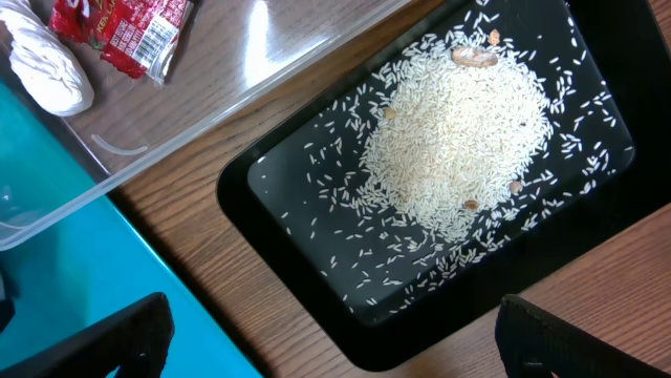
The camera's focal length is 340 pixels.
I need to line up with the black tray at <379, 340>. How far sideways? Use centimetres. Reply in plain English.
The arm's lateral step to align the jaws with the black tray at <379, 340> is 3.6 centimetres to the right.
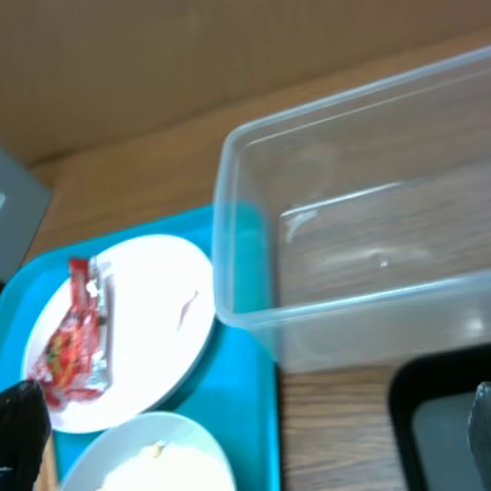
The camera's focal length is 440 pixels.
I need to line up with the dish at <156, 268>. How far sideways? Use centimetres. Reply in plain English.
The arm's lateral step to align the jaws with the dish at <156, 268> is 9.9 centimetres to the left.
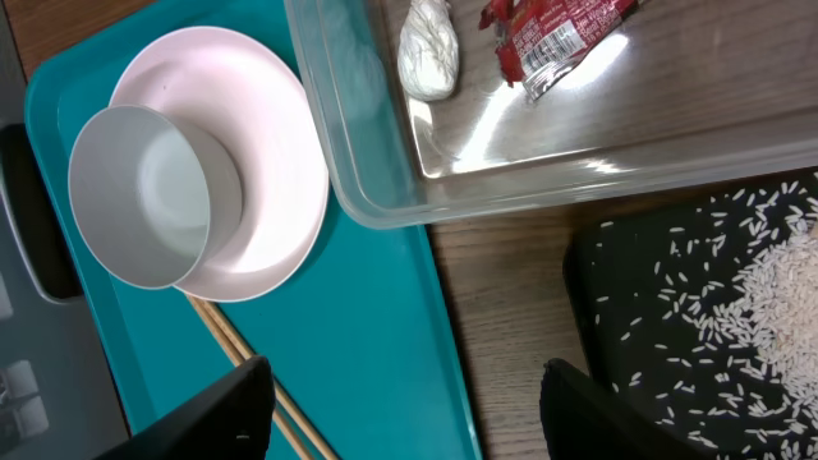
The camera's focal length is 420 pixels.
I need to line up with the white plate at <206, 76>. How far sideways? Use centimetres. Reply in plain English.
The arm's lateral step to align the jaws with the white plate at <206, 76> is 14.3 centimetres to the left.
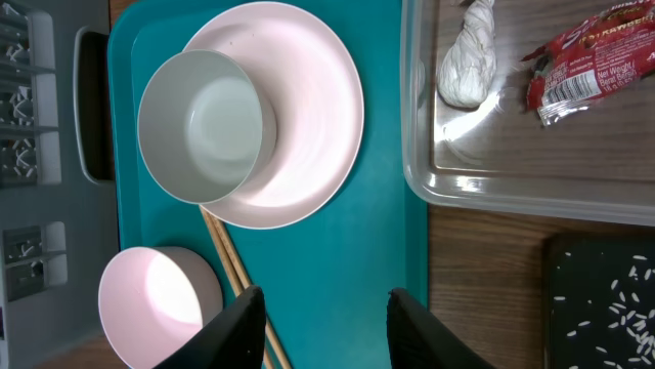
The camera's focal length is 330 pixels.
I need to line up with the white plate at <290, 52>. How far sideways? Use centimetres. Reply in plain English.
The arm's lateral step to align the jaws with the white plate at <290, 52> is 3.1 centimetres to the left.
